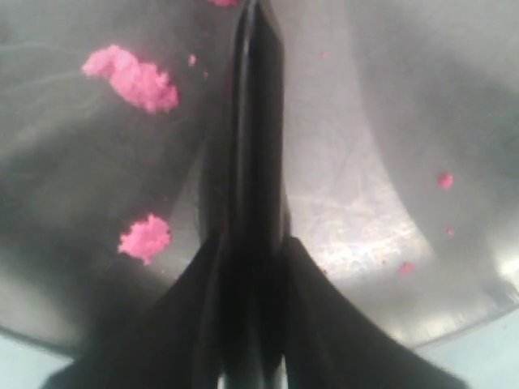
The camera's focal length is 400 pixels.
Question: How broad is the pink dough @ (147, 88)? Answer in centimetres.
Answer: 1.0 cm

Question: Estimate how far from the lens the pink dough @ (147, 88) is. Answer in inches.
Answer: 3.9 in

